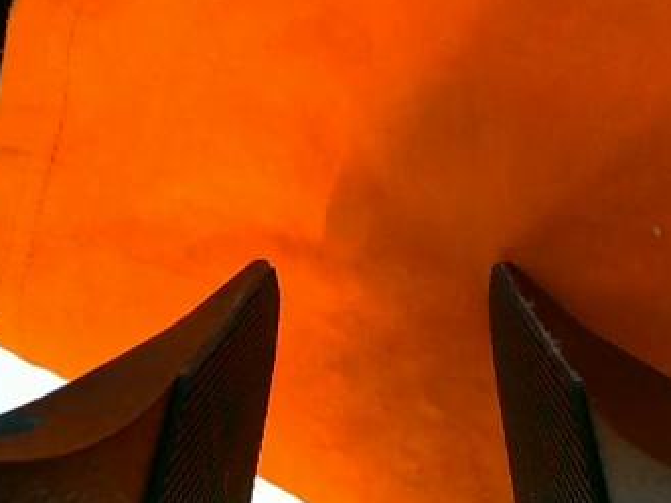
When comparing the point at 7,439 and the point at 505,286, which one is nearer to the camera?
the point at 7,439

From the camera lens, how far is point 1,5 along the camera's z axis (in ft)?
0.64

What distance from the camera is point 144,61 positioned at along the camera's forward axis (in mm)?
176

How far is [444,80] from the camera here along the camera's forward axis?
0.14 meters

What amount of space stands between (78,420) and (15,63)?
140 mm

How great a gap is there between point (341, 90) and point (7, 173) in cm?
9.6

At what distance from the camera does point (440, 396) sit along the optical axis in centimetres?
15.5

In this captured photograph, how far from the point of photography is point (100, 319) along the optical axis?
193 mm

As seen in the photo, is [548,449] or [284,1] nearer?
[548,449]

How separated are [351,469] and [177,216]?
6.7cm

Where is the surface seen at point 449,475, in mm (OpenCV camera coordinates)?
(23, 44, 160)

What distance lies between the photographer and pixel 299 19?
0.15 meters

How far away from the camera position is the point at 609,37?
11.6 cm

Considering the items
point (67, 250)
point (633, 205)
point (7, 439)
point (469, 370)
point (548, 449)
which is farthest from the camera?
point (67, 250)

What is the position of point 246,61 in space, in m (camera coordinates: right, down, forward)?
(-0.018, -0.039, 0.161)

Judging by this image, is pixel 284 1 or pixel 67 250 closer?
pixel 284 1

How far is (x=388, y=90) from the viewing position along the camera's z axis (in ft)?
0.47

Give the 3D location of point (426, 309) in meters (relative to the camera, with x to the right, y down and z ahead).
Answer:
(0.017, 0.011, 0.151)

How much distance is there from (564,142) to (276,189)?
0.205ft

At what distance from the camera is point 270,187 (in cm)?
16.5

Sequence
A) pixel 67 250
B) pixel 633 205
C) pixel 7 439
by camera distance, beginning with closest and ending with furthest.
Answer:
pixel 7 439
pixel 633 205
pixel 67 250

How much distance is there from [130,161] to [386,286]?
0.07m

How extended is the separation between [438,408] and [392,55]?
68 mm
